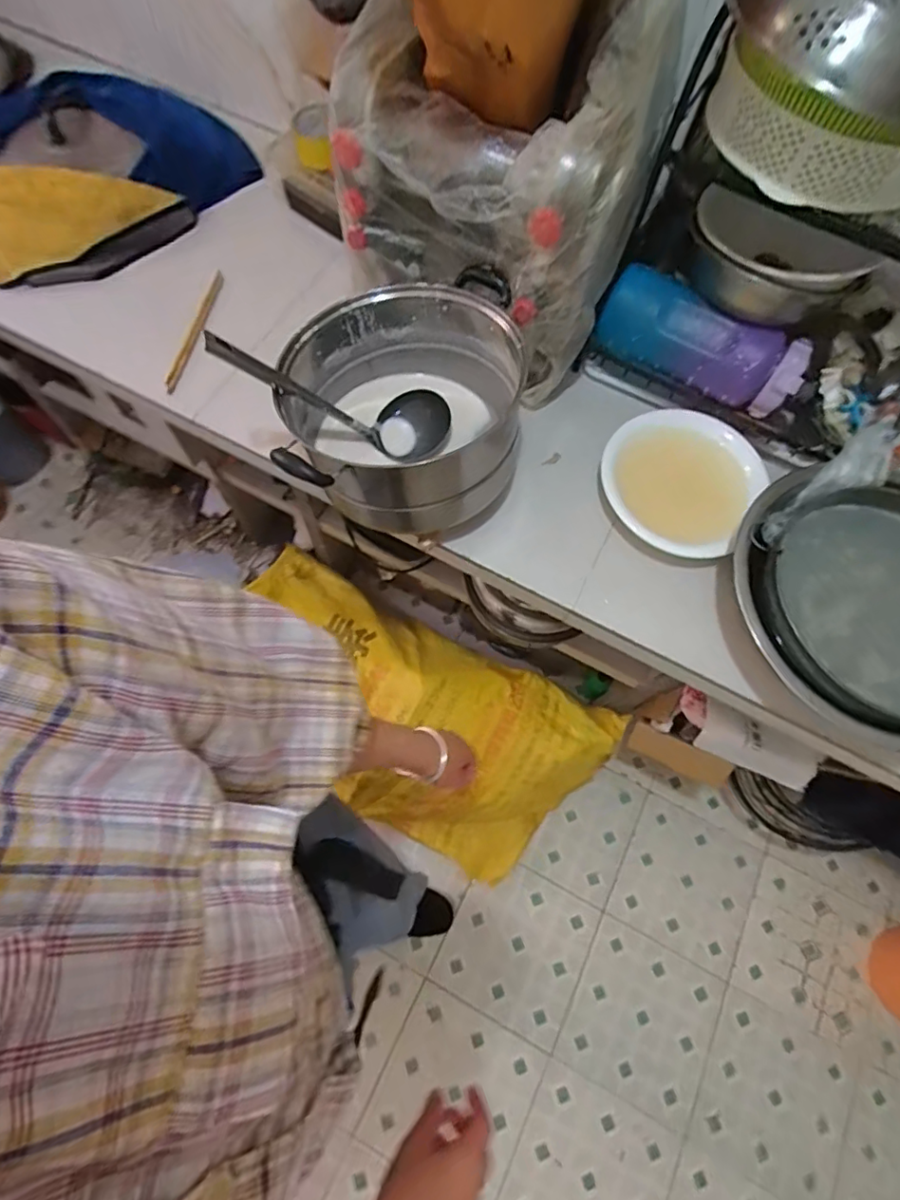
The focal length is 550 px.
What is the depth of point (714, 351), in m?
0.713
